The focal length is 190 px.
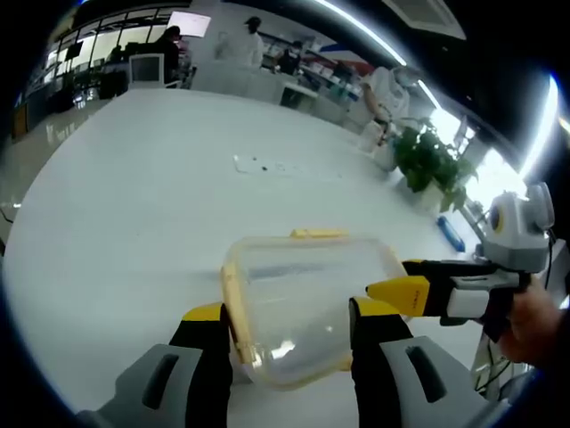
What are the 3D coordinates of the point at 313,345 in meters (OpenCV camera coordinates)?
(0.022, 0.123, 0.145)

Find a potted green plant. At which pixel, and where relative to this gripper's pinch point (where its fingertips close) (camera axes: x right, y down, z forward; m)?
[432, 161], offset (0.457, -0.219, 0.337)

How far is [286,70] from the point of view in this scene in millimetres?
3116

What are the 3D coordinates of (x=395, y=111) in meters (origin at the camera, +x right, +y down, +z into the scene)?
(0.858, -0.832, 1.194)

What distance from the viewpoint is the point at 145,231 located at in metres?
0.165

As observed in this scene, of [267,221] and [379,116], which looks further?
[379,116]

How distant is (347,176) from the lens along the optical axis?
0.477 meters

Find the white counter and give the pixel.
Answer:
(133, 215)

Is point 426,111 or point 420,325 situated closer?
point 420,325

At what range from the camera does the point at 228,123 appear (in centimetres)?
44.1

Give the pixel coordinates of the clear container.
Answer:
[306,303]

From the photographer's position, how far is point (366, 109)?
1.197m

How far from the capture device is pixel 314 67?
377.5 centimetres

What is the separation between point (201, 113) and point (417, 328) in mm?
691

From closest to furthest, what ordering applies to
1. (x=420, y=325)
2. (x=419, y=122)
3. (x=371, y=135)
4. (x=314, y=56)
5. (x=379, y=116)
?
(x=420, y=325), (x=419, y=122), (x=371, y=135), (x=379, y=116), (x=314, y=56)

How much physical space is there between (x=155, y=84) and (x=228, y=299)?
6.590 ft

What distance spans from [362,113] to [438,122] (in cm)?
480.2

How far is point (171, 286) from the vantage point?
0.467 ft

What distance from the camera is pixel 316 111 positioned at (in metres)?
2.758

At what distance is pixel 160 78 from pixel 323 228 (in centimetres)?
192.5
